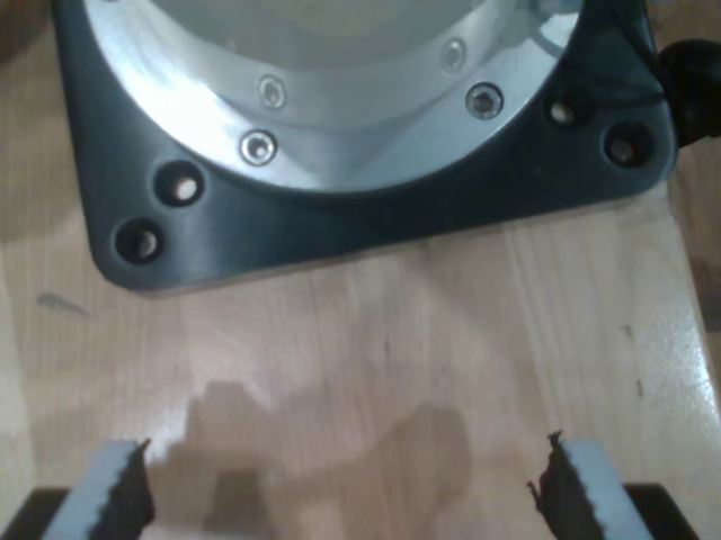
### What's the z-distance of the wooden table at (371, 339) from the camera? No need to be exact.
17 cm.

### From where this photo was taken, how far away is the metal flange at (338, 176)? No need to be exact.
16 cm.

### Distance from the point at (346, 314) to the wooden table at (371, 339)? No need to be exact.
1 cm.

### Quick one: depth of the point at (197, 230)? No need to be exact.
17 cm.

### Tell me the distance from the viewpoint to the point at (346, 314). No need to be exact.
17 cm.

### Work out how far the point at (660, 37) is from the camera's viewpoint. No need to be exact.
18 cm.

